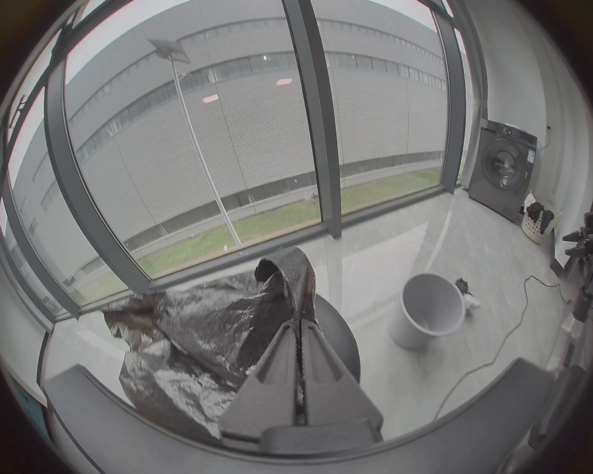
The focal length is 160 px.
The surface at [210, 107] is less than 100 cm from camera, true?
yes
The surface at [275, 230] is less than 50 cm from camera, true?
no
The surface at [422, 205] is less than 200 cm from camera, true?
yes
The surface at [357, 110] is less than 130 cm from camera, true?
yes
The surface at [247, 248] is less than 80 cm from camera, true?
no
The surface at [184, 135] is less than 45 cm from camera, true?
no
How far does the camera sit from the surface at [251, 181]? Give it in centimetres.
84.5
